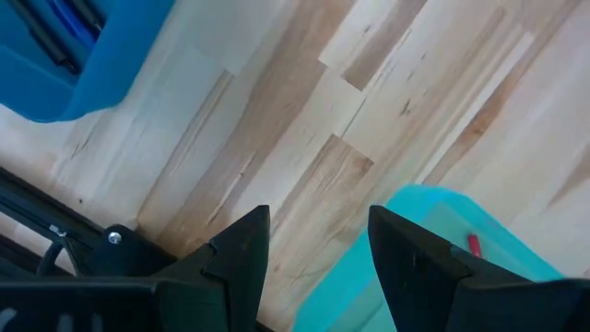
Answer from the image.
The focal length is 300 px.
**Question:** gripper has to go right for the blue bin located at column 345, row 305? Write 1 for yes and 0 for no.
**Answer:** 1

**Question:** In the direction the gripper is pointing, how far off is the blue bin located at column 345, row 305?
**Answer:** 11.5 cm more.

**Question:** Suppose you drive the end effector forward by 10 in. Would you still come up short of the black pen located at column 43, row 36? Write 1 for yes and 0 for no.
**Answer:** 0

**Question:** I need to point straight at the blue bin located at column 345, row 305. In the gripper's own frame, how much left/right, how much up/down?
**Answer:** It's 3.3 cm to the right and 15.4 cm down in the gripper's frame.

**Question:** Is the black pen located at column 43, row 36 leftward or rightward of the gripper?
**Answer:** My answer: left.

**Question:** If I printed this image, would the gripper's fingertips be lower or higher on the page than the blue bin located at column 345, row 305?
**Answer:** In the image, the gripper's fingertips appear higher than the blue bin located at column 345, row 305.

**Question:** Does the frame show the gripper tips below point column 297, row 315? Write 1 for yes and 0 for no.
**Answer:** 0.

